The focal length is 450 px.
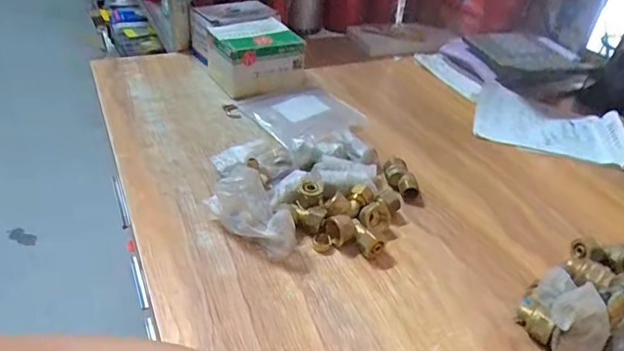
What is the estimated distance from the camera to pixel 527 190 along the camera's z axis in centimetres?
50.9

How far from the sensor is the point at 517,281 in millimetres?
409

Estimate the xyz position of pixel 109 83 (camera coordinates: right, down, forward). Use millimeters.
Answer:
(-297, -135, 662)

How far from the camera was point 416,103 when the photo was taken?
0.659 m

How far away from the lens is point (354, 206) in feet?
1.466

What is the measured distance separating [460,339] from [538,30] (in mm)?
721

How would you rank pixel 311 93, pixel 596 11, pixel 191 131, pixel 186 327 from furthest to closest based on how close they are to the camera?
pixel 596 11, pixel 311 93, pixel 191 131, pixel 186 327

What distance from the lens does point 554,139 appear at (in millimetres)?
616

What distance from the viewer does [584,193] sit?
50.3 cm

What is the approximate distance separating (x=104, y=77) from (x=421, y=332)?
22.14 inches

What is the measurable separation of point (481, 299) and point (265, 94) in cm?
41.2

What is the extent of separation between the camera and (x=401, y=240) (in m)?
0.439

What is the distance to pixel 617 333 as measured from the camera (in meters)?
0.329

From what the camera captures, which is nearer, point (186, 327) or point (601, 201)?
point (186, 327)

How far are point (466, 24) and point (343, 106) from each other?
0.392 meters

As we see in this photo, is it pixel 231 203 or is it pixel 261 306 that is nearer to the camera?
pixel 261 306

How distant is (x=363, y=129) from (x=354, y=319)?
30.5 centimetres

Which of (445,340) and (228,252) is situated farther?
(228,252)

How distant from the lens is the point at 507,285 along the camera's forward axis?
40.4cm

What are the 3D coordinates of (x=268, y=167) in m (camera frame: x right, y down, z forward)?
(-0.046, -0.008, 0.472)

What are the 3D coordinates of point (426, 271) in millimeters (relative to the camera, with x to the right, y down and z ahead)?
(104, 87, 408)

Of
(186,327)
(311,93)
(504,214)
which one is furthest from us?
(311,93)

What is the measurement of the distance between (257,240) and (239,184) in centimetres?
5.4
